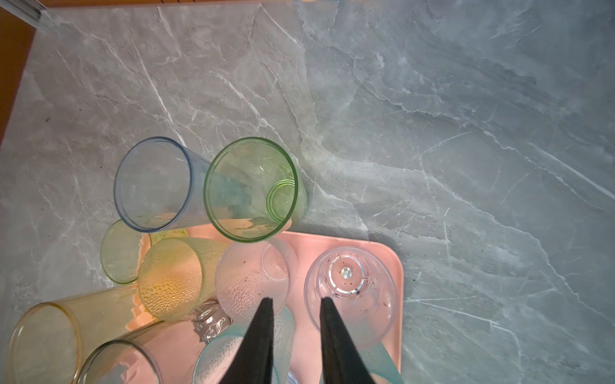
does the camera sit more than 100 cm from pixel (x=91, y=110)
Nope
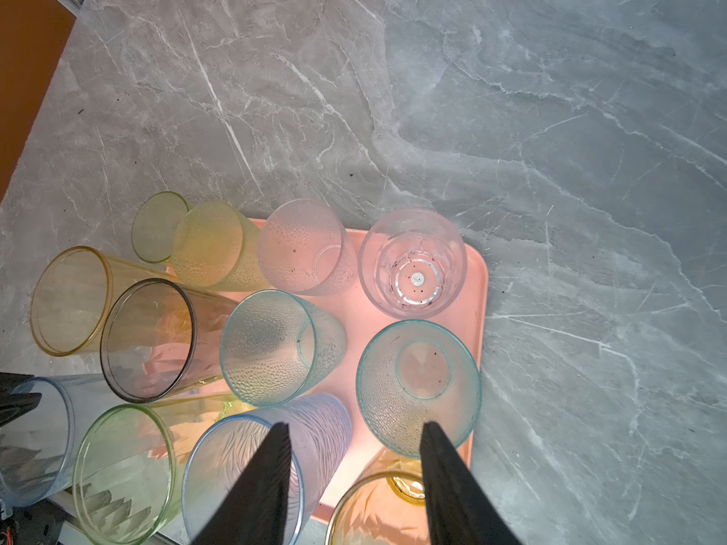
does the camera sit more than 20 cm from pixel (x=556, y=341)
Yep
